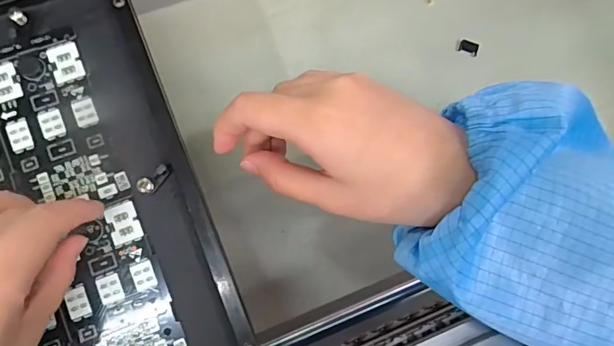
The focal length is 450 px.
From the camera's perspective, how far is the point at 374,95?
0.648 feet

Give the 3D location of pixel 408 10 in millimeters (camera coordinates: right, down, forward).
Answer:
(90, -144, 396)

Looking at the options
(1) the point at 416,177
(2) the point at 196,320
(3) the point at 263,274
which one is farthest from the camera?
(3) the point at 263,274

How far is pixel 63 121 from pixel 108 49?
0.049 m

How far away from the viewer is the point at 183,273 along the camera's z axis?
0.254 m

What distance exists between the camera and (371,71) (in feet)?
1.241

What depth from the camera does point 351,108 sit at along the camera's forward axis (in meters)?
0.187

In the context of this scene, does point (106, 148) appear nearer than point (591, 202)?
No

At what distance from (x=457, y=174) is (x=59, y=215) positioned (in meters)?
0.174

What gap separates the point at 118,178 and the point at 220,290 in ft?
0.282

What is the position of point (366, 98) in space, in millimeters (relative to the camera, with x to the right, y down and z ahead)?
(26, -32, 193)

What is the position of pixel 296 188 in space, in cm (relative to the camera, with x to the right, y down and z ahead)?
(-0.5, 0.7, 21.3)

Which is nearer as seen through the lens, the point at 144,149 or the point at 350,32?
the point at 144,149

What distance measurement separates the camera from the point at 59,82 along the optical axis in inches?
10.17

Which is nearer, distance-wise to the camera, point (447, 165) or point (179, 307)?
point (447, 165)

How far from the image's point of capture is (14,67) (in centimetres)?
25.7

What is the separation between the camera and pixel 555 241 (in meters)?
0.195

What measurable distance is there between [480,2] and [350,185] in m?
0.295

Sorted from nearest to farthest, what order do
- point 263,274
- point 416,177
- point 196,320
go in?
point 416,177
point 196,320
point 263,274

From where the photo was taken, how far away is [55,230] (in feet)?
0.629

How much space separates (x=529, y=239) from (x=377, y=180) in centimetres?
7.1

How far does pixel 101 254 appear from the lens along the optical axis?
0.249 metres

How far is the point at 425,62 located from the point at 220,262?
0.816 feet
